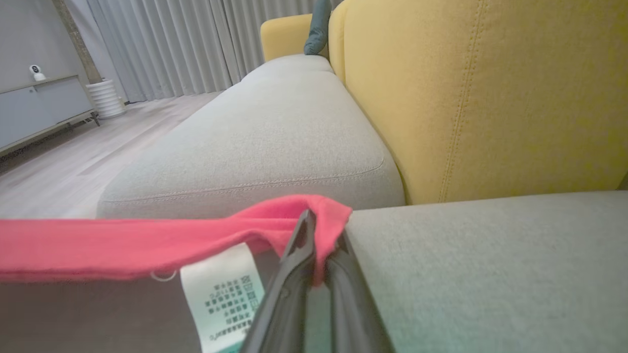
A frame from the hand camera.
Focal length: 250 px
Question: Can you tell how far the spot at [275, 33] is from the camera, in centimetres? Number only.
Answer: 239.0

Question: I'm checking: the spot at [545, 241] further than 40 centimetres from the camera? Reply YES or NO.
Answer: NO

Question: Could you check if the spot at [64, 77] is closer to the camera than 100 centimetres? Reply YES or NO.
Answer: NO

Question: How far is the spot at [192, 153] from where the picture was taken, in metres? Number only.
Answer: 0.478

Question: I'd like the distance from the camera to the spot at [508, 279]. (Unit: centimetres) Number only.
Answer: 15.6

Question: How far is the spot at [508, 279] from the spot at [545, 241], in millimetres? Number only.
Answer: 63

